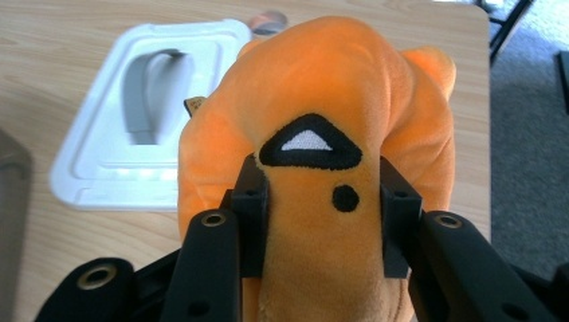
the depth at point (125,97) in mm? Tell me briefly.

About 259 mm from the camera.

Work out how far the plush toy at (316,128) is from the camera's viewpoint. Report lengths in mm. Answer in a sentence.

The camera is 82 mm from the plush toy at (316,128).

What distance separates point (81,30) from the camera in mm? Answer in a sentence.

I'd say 386 mm.

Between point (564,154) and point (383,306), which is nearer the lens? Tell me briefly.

Point (383,306), I think.

